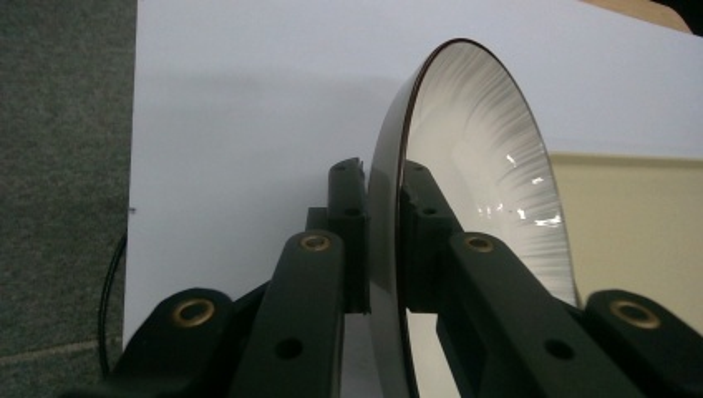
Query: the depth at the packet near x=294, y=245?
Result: no packet visible
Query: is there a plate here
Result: yes
